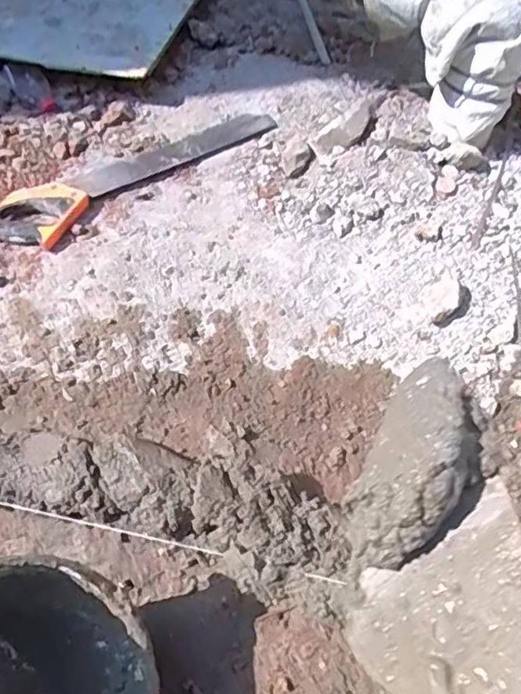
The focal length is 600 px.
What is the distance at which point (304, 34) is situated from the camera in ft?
4.19

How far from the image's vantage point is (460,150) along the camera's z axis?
1027 mm

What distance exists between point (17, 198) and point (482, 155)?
78.6cm

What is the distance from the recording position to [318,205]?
1.00 metres

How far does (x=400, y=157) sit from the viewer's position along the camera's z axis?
1.02 metres

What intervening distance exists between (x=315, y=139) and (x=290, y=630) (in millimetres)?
784

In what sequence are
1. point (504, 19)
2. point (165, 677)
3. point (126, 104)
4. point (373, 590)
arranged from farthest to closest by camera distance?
point (126, 104), point (504, 19), point (165, 677), point (373, 590)

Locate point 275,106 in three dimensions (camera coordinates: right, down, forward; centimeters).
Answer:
(2.9, -44.9, 115.0)

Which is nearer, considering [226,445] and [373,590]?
[373,590]

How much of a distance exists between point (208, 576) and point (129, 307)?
0.40m

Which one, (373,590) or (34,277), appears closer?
(373,590)

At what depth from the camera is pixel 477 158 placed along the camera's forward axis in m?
1.04

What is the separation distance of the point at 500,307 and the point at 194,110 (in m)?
0.65

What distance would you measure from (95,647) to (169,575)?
126 mm

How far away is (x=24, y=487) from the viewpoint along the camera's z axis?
725mm

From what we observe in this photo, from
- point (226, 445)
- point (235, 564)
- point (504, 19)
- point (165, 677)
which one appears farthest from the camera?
point (504, 19)

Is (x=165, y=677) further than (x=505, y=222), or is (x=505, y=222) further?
(x=505, y=222)

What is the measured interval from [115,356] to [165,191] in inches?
12.80

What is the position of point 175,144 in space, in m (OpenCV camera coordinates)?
(-0.150, -0.355, 1.080)

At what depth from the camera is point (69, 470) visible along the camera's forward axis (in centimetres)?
72.7

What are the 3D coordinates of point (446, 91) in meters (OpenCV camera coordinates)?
(0.298, -0.409, 0.987)

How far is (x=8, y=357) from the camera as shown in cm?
85.9

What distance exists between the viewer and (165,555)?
729mm
